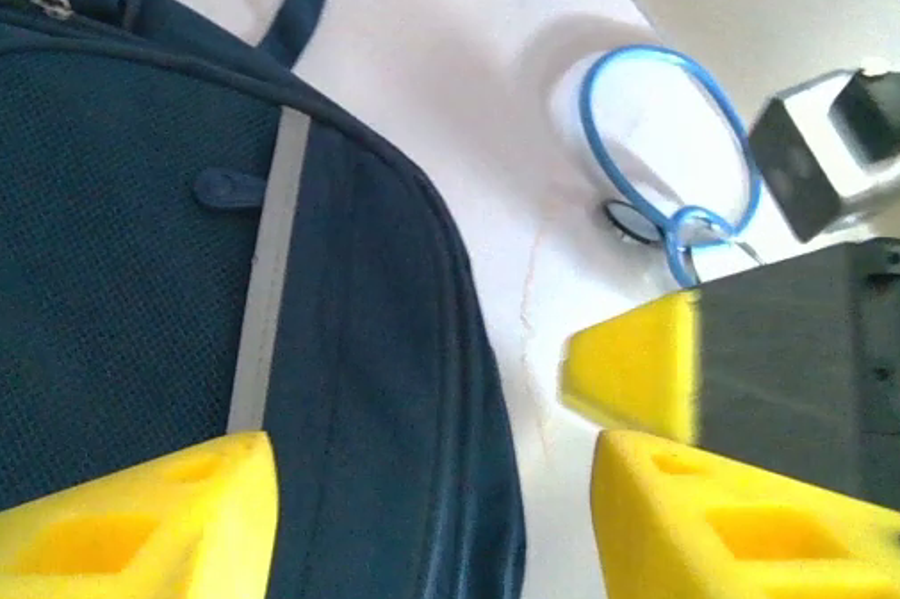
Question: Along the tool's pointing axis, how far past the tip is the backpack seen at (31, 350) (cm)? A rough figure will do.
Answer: Something like 10 centimeters.

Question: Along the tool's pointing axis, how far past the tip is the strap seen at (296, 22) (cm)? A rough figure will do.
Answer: Something like 33 centimeters.

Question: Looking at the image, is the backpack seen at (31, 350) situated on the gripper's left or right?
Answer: left

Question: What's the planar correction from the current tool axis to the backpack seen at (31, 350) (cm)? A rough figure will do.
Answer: Shift 12 centimeters to the left and 6 centimeters down.

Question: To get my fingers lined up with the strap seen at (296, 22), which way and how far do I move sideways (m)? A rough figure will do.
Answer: About 0.08 meters to the left.

